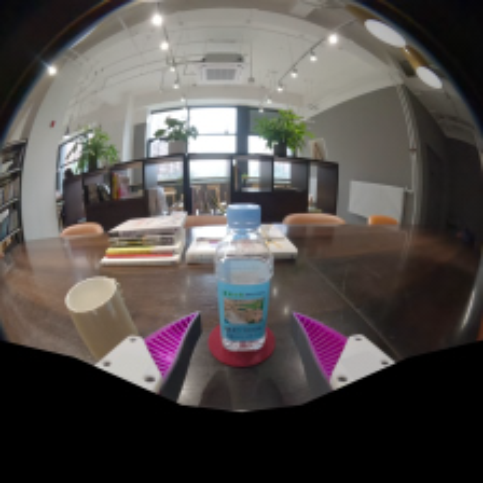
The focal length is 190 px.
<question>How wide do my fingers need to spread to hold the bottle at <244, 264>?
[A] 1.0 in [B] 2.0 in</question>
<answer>B</answer>
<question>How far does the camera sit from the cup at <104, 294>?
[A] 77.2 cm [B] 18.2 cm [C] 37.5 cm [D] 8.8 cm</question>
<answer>B</answer>
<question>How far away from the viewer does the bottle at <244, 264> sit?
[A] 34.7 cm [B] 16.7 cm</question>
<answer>B</answer>
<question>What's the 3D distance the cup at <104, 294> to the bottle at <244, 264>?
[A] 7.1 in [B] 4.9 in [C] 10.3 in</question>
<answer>A</answer>
